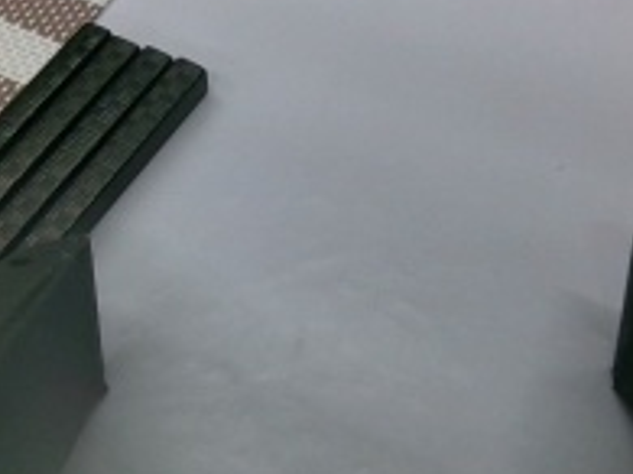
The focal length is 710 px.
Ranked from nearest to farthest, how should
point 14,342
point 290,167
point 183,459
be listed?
point 14,342 → point 183,459 → point 290,167

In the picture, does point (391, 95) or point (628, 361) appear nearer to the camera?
point (628, 361)

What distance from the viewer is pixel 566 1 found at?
5.48 inches

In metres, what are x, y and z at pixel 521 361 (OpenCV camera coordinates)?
(0.030, 0.018, 0.104)

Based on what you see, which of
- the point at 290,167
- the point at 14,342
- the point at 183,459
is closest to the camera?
the point at 14,342

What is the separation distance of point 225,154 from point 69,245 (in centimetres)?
4.2

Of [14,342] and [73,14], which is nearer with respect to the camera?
[14,342]

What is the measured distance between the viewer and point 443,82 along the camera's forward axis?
5.06 inches

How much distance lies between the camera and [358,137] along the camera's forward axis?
0.400ft

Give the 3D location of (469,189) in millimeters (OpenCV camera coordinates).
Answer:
(25, -8, 118)

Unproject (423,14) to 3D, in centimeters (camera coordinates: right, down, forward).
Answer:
(2.1, -4.3, 13.6)

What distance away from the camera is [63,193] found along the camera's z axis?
11.0 cm

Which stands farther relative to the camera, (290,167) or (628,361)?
(290,167)

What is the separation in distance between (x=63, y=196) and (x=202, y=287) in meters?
0.03

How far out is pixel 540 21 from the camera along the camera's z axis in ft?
0.45

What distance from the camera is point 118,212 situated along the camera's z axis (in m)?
0.11

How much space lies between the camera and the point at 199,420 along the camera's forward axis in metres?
0.10

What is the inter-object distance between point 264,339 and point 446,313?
0.090 feet

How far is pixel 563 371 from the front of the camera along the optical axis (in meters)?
0.10

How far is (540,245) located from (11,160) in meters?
0.09

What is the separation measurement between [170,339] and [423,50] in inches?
2.79

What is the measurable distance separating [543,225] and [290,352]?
0.05 metres

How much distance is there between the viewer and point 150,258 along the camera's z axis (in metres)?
0.11
